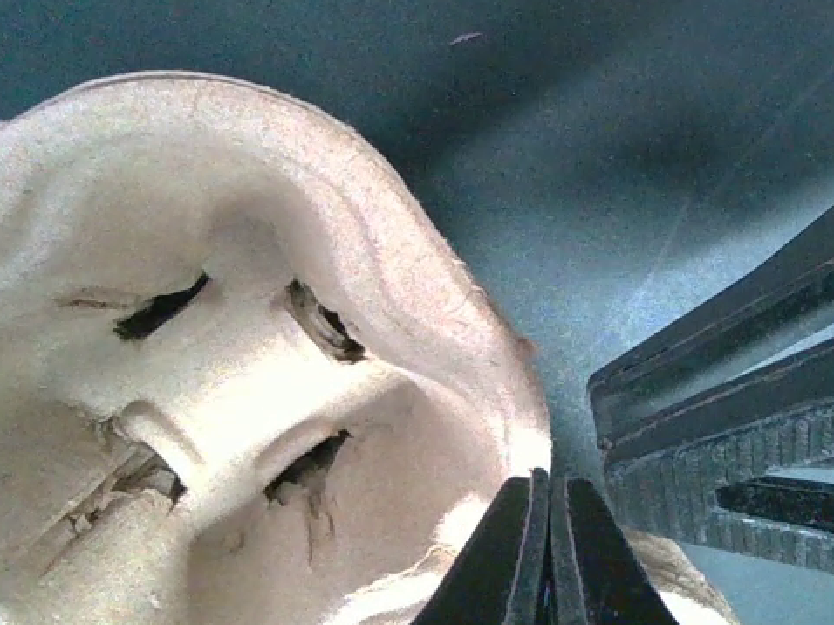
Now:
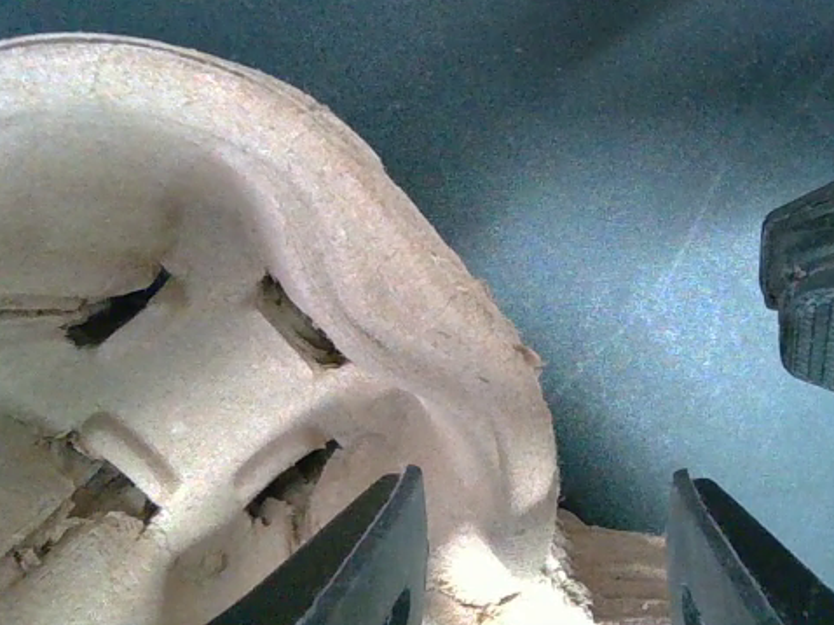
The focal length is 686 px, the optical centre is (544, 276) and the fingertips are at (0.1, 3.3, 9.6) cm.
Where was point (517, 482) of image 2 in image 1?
[516, 452]
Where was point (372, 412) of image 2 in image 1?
[381, 405]
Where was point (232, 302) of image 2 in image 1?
[263, 304]
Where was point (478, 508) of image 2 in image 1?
[481, 479]
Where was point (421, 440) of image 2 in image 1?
[425, 428]
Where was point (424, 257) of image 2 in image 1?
[447, 260]
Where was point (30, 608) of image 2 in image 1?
[84, 564]
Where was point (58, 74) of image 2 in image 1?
[165, 103]
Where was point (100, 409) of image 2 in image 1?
[139, 396]
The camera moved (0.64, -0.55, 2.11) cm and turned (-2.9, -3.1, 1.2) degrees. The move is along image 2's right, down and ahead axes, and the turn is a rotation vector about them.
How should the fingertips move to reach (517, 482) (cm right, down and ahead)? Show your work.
Same point in image 1: (516, 452)
Lens distortion: small
Without the rotation = (516, 452) rotated by (2.9, 3.1, -1.2) degrees = (557, 415)
Parallax in y = 415 - 482 = -67 px
Pixels from centre = 415 - 276 = 139 px
Depth = (focal length · move down - pixels from centre · move ahead) / parallax = (686 · (-0.55) - 139 · 2.11) / (-67) = (-377.3 - 293.29) / (-67) = -670.59 / (-67) = 10.0 cm
Right of the camera = (x - centre x) · depth / focal length = (517 - 544) · 10.0 / 686 = -0.4 cm
Down from the camera = (y - centre y) · depth / focal length = (482 - 276) · 10.0 / 686 = 3.0 cm
Offset = (right, down, depth) - fingertips = (-0.4, 3.0, 10.0) - (0.1, 3.3, 9.6) = (-0.5, -0.3, 0.4) cm
Between the fingers? maybe
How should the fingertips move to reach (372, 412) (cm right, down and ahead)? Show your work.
Same point in image 1: (381, 405)
Lens distortion: small
Without the rotation = (381, 405) rotated by (2.9, 3.1, -1.2) degrees = (423, 371)
Parallax in x = 423 - 372 = 51 px
Pixels from centre = 423 - 544 = -121 px
Depth = (focal length · move right - pixels from centre · move ahead) / parallax = (686 · 0.64 - (-121) · 2.11) / 51 = (439.04 - (-255.31)) / 51 = 694.35 / 51 = 13.6 cm
Right of the camera = (x - centre x) · depth / focal length = (372 - 544) · 13.6 / 686 = -3.4 cm
Down from the camera = (y - centre y) · depth / focal length = (412 - 276) · 13.6 / 686 = 2.7 cm
Offset = (right, down, depth) - fingertips = (-3.4, 2.7, 13.6) - (0.1, 3.3, 9.6) = (-3.5, -0.6, 4.0) cm
Between the fingers? no
